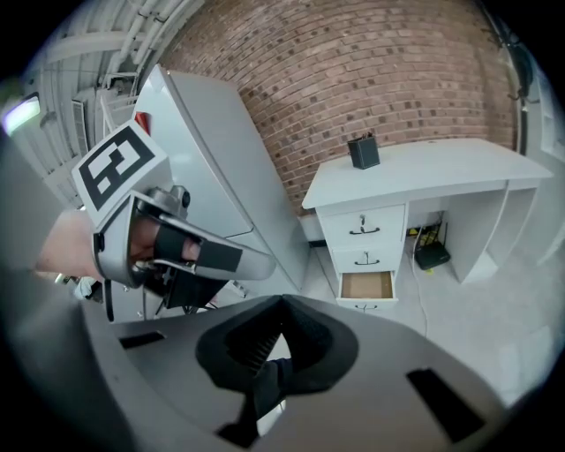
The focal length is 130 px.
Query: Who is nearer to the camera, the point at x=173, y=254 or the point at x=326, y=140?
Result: The point at x=173, y=254.
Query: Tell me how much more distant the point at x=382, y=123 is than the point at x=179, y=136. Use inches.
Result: About 8.0 inches.
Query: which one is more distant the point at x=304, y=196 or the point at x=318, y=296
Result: The point at x=304, y=196.
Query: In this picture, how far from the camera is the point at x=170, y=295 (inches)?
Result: About 3.9 inches.
